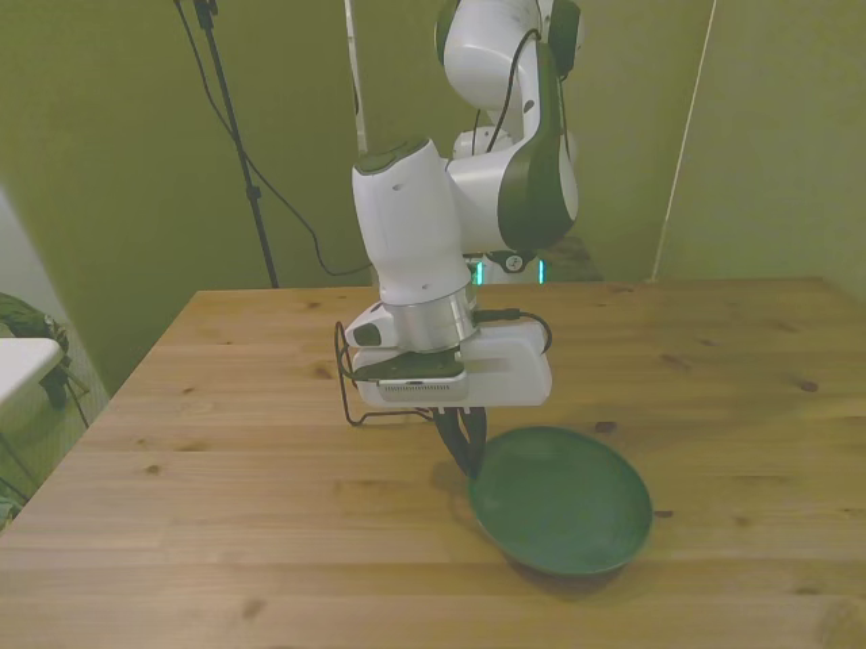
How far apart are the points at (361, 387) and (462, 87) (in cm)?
37.1
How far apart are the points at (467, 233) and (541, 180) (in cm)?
8.5
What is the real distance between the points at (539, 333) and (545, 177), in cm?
13.5
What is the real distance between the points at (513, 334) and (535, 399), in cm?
6.6
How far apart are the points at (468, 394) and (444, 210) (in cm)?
17.8
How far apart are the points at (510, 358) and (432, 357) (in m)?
0.072
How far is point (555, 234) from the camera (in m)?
0.476
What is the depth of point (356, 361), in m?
0.531
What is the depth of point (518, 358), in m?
0.469
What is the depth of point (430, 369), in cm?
51.4
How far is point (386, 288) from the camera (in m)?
0.466
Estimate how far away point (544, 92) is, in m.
0.514
